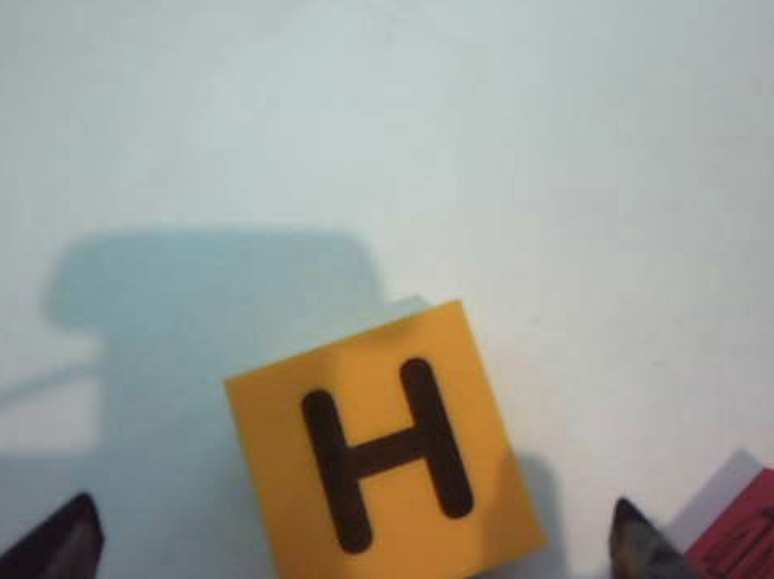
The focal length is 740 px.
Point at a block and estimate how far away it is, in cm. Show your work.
Position in the image: (386, 475)
Endpoints: (262, 508), (502, 424)
Span in pixels = √((502 - 262)² + (508 - 424)²) = 254 px
True span ≈ 4.8 cm
Distance from the camera = focal length · true span / span in pixels = 740 · 4.8 / 254 = 14.0 cm
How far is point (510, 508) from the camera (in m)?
0.14
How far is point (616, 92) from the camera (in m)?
0.21
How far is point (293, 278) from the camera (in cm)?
20.0
